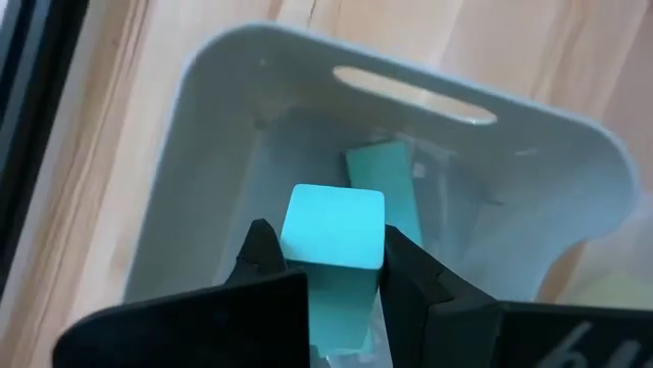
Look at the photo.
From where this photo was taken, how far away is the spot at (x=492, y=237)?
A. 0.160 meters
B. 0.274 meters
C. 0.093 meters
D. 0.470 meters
A.

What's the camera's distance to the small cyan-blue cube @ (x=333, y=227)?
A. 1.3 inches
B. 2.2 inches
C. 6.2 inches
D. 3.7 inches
D.

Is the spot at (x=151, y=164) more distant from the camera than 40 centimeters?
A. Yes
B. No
B.

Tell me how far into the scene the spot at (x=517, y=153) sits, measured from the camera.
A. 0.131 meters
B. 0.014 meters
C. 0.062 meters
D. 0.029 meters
A.

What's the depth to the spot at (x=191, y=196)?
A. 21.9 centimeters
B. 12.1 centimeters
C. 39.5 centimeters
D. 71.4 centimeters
B.

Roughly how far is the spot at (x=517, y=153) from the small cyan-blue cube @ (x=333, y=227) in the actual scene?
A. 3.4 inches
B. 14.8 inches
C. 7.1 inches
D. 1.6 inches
A.

